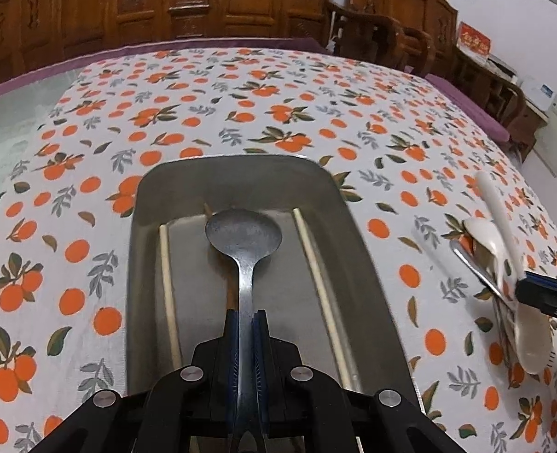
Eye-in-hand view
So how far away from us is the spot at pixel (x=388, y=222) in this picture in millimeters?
Roughly 242 mm.
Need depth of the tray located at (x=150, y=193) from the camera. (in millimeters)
162 mm.
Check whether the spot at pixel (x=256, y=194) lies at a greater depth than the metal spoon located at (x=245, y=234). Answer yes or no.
Yes.
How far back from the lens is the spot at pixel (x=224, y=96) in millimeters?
About 348 mm from the camera.
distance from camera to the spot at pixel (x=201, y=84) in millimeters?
The camera is 368 mm from the spot at pixel (x=201, y=84).
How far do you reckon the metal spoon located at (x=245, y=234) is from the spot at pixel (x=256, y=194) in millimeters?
They're about 56 mm apart.
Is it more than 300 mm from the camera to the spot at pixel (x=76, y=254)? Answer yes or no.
No.
